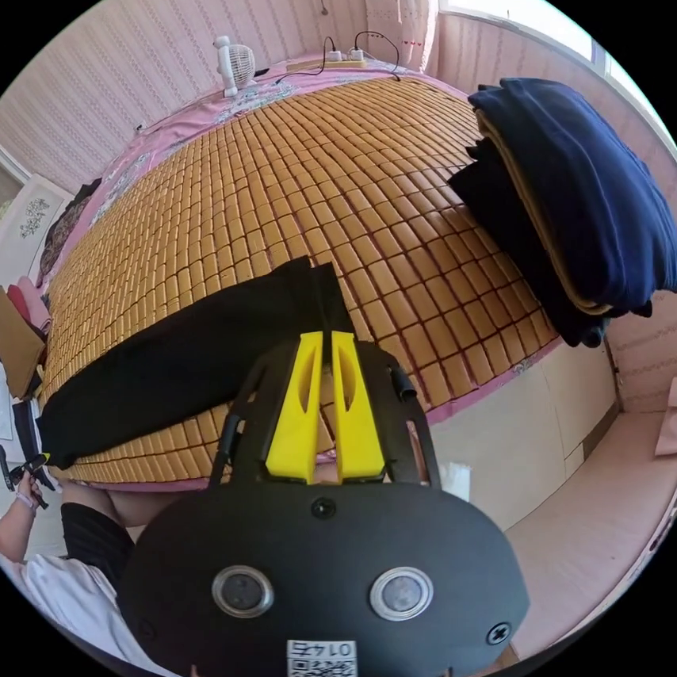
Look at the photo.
<question>From point (280, 217), how far is point (353, 492)?
A) 301 mm
B) 511 mm</question>
<answer>A)</answer>
<question>Point (318, 247) and point (400, 316): distance?
A) 120 mm
B) 207 mm</question>
<answer>A)</answer>
<question>how far is it point (468, 360) to point (492, 256)
A) 69 mm
B) 230 mm
C) 126 mm
D) 38 mm</question>
<answer>C)</answer>
<question>How much distance separates the camera from point (400, 316)?
A) 209 mm
B) 46 mm
C) 98 mm
D) 445 mm</question>
<answer>A)</answer>
<question>What distance separates point (318, 247) from the camera?
A) 240 mm
B) 375 mm
C) 154 mm</question>
<answer>A)</answer>
<question>Which one is less deep in the scene, point (280, 217) or point (492, 256)?
A) point (280, 217)
B) point (492, 256)</question>
<answer>B)</answer>
